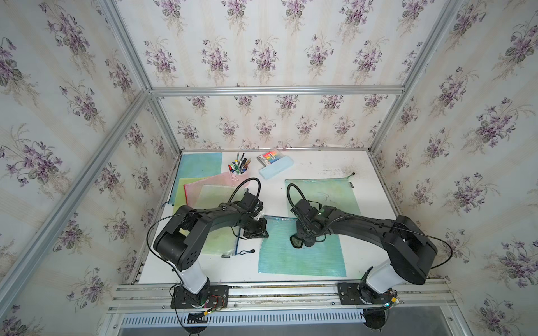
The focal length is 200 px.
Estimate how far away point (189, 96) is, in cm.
101.6
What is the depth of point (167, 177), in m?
1.156
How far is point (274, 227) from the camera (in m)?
0.916
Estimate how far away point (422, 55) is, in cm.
85.2
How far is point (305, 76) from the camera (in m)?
0.954
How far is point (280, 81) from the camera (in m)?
0.971
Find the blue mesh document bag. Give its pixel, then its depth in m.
(190, 165), 1.160 m
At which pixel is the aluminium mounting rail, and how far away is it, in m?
(422, 296), 0.762 m
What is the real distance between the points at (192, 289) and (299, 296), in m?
0.387
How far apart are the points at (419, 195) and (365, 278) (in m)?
0.511
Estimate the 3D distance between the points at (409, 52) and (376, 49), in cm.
14.3
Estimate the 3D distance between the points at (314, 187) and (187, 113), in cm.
77.2
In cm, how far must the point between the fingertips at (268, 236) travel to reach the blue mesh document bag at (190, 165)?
60.5
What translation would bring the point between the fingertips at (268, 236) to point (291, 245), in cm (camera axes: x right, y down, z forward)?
9.7, 3.4, -2.1
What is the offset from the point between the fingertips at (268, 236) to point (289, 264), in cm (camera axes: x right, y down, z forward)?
8.5, 9.4, -5.8
